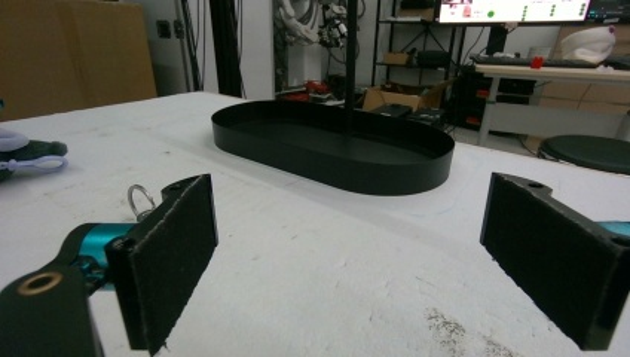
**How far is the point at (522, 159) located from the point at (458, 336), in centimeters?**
27.7 centimeters

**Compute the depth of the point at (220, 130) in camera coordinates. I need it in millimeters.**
362 millimeters

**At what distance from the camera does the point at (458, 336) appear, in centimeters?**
15.0 centimeters

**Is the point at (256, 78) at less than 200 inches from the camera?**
Yes

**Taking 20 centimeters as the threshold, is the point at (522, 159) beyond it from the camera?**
Yes

